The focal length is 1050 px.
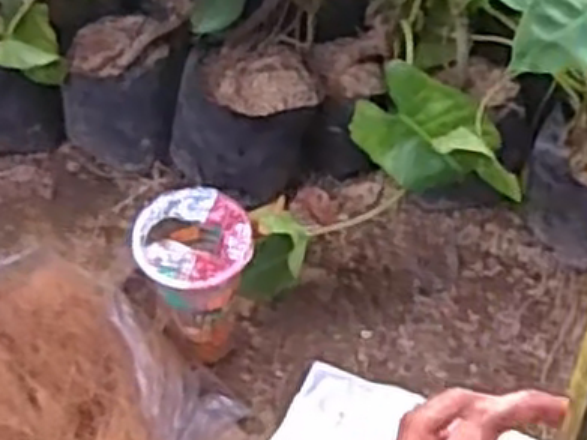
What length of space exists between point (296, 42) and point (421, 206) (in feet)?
0.662

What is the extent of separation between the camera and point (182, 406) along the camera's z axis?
86.7 centimetres

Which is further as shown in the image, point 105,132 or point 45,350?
point 105,132

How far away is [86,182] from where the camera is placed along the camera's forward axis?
3.393ft

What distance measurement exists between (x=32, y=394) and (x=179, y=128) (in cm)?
35.4

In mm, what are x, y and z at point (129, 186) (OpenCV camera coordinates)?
(-162, -33, 1037)

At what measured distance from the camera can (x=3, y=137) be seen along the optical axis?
3.380ft

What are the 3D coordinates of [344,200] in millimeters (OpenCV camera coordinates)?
(49, -19, 1015)

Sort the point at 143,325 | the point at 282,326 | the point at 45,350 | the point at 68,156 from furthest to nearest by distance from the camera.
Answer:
the point at 68,156, the point at 282,326, the point at 143,325, the point at 45,350

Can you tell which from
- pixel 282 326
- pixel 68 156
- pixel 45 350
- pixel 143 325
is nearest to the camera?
pixel 45 350

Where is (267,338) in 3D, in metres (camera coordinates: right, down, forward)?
(-0.023, 0.105, 0.937)

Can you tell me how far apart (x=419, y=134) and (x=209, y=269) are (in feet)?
0.671

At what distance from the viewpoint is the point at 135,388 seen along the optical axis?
0.804 meters

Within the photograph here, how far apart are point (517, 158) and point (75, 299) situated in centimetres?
42.4

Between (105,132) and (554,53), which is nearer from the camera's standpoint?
(554,53)

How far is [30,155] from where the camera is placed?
1.054 m

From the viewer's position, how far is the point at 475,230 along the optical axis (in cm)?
100.7

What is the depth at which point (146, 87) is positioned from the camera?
97.0 centimetres

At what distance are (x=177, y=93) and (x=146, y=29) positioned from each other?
76 millimetres

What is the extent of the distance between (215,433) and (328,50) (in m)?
0.368

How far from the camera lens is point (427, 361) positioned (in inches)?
36.97

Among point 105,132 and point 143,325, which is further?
point 105,132

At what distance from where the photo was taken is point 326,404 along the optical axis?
0.868m
